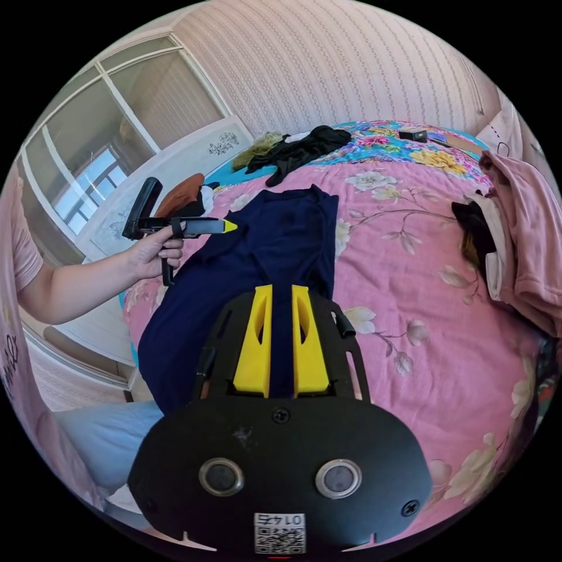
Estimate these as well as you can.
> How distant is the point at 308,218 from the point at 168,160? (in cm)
Around 137.6 centimeters
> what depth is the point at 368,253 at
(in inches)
Around 9.0 inches
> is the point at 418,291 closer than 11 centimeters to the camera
No
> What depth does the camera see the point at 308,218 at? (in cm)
Around 31.4 centimeters
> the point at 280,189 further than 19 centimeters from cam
Yes
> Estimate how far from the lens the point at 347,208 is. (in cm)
Around 29.8 centimeters
